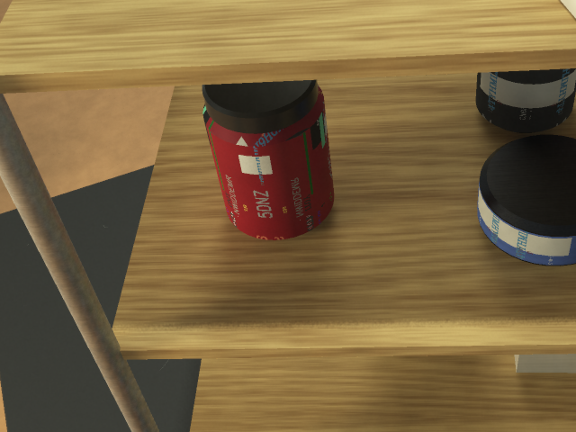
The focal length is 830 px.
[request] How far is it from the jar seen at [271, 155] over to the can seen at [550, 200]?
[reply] 16.3 cm
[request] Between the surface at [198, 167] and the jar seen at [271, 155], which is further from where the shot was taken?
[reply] the surface at [198, 167]
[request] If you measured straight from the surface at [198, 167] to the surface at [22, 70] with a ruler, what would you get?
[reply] 24.7 cm
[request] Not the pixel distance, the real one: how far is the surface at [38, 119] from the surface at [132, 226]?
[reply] 134.1 cm
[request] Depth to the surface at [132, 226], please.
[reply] 111.7 cm
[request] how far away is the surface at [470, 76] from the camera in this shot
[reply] 61.6 cm
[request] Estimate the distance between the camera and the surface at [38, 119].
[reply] 233.5 cm
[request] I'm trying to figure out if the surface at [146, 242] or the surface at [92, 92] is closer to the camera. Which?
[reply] the surface at [146, 242]
